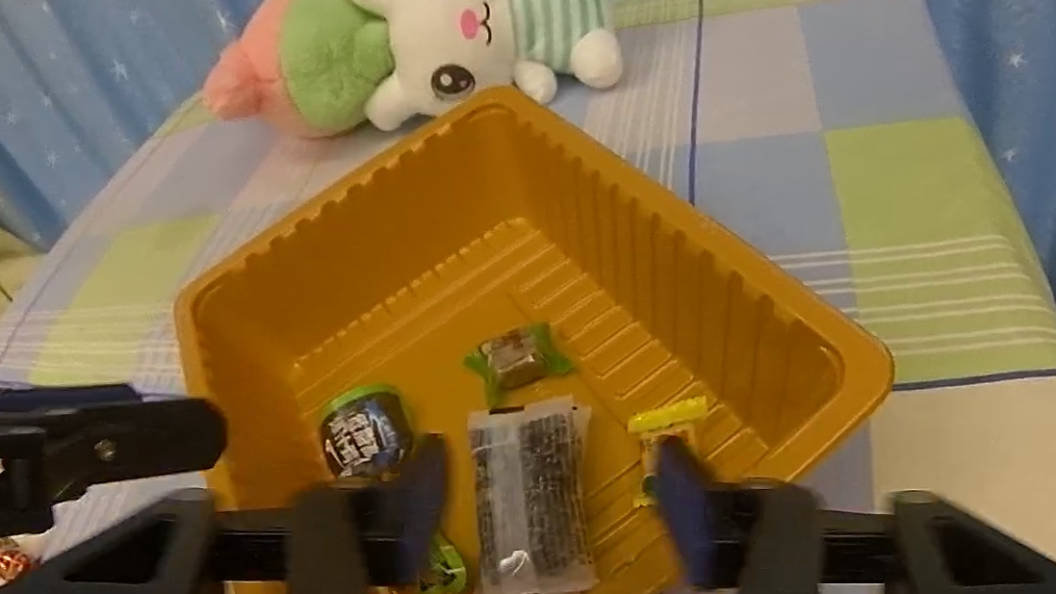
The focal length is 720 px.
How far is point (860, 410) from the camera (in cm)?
18.6
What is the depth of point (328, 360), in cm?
36.9
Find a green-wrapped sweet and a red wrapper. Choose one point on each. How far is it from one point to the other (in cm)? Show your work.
Green-wrapped sweet: pixel (516, 357), depth ~ 30.9 cm
Red wrapper: pixel (3, 559), depth ~ 31.3 cm
Gap across the image ~ 33.8 cm
Depth gap = 31.3 - 30.9 = 0.4 cm
Distance = sqrt(gap across the image**2 + depth gap**2) = sqrt(33.8**2 + 0.4**2) = 33.8 cm
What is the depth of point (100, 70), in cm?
86.8
